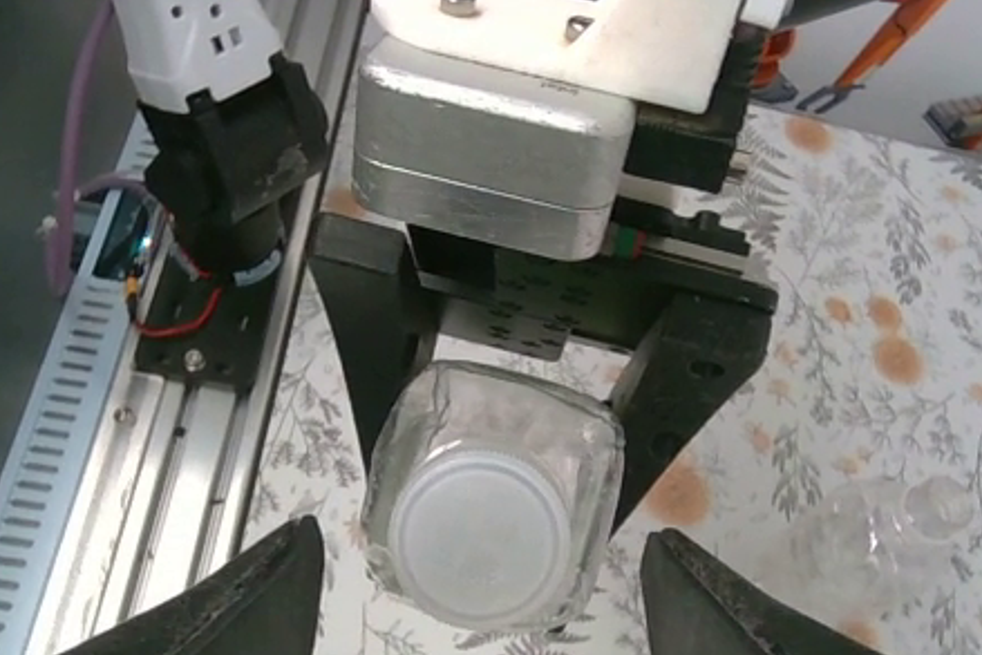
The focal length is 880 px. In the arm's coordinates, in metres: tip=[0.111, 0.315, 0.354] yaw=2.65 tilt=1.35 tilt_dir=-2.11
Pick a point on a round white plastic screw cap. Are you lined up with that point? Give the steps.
Round white plastic screw cap: at (482, 533)
Going straight down, the gripper lands at: (475, 552)
Gap right in the picture ≈ 0.001 m
Gap up in the picture ≈ 0.003 m
Picture right, in the arm's axes = (cos(yaw), sin(yaw)) = (cos(2.65), sin(2.65)) = (-0.882, 0.472)
Picture up, in the arm's axes = (-sin(yaw), cos(yaw)) = (-0.472, -0.882)
Move = gap right × picture right + gap up × picture up = 0.001 × (-0.882, 0.472) + 0.003 × (-0.472, -0.882) = (-0.002, -0.002) m
New position = tip + move = (0.111, 0.315) + (-0.002, -0.002) = (0.109, 0.313) m
Distance to move = √((-0.002)² + (-0.002)²) = 0.003 m
Lined up (within 0.02 m)? 0.003 < 0.02, so yes
